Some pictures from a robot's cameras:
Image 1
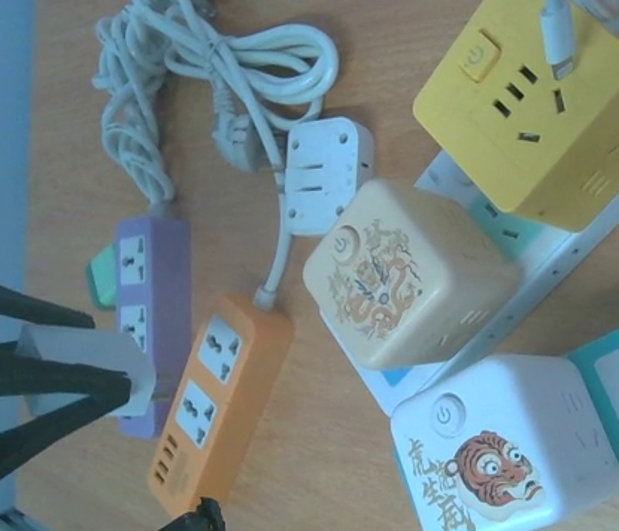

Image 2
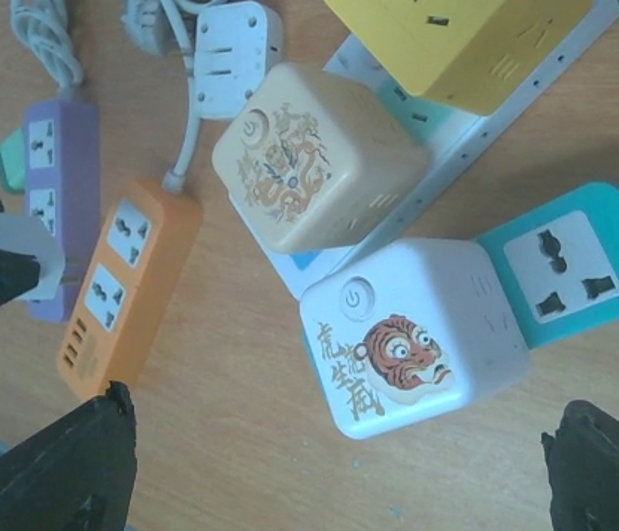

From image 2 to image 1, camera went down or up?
Up.
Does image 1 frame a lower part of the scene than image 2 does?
No.
